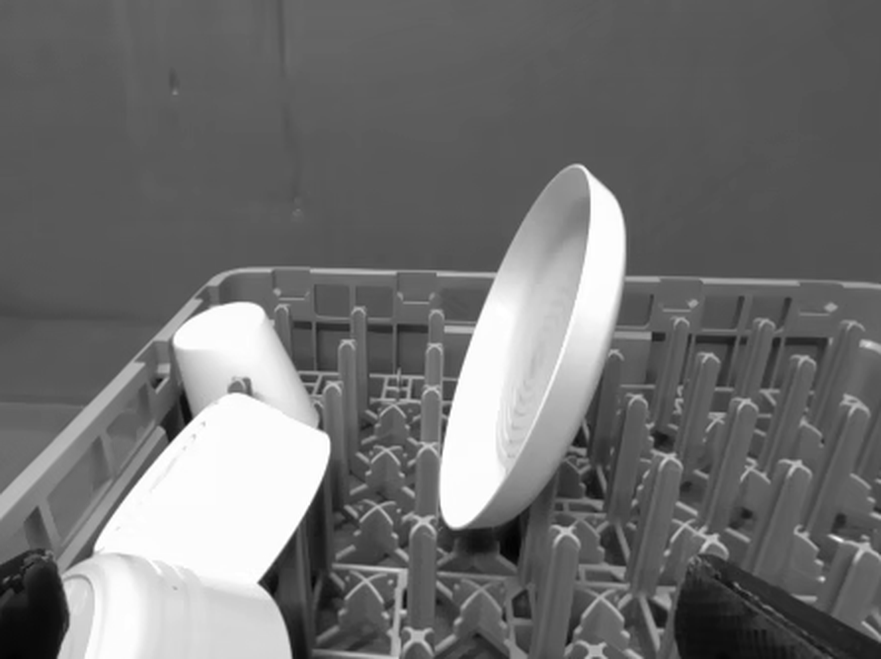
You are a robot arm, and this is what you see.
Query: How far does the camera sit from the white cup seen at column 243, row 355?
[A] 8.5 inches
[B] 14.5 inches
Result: [B] 14.5 inches
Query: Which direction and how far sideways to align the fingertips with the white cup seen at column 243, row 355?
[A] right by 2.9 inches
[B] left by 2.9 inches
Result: [B] left by 2.9 inches
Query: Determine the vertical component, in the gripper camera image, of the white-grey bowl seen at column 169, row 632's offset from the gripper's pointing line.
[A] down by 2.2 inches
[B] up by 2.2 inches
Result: [A] down by 2.2 inches
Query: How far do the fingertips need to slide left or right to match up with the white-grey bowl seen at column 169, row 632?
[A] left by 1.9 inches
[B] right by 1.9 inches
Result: [A] left by 1.9 inches
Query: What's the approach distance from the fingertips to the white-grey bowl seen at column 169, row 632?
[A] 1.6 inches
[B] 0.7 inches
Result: [A] 1.6 inches
